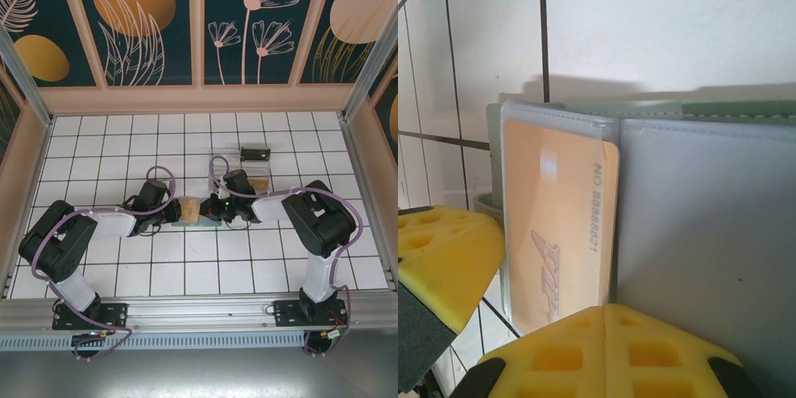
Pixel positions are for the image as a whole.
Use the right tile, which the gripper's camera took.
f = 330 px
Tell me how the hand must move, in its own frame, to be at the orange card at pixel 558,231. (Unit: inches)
0.6 to the left, then 0.6 up, then 0.9 forward

